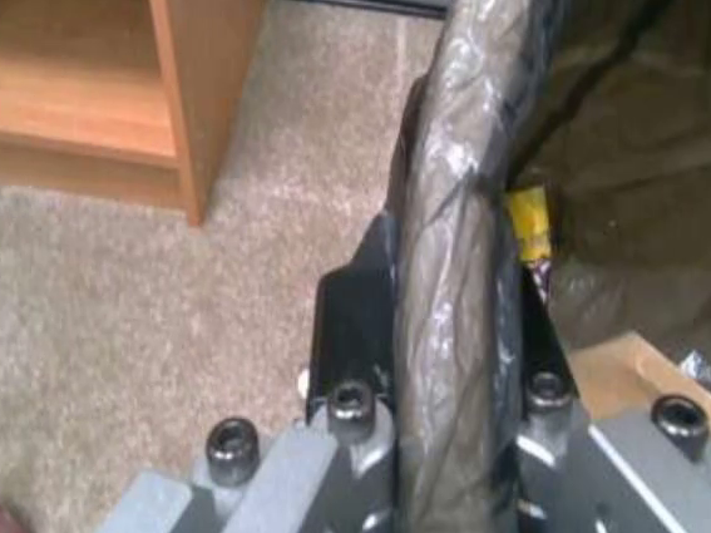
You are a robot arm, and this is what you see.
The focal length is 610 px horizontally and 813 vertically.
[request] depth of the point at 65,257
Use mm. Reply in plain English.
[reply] Close to 601 mm.
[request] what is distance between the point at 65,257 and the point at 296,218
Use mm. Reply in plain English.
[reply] Approximately 225 mm.
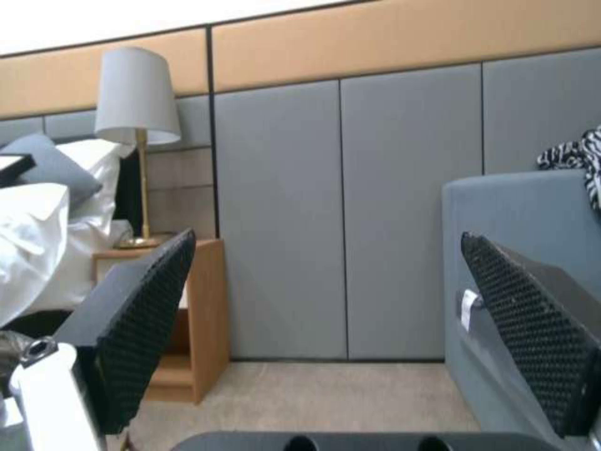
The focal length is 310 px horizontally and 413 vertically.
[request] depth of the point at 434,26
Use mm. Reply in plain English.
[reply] Close to 1180 mm.
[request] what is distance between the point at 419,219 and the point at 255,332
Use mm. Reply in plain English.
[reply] Approximately 835 mm.
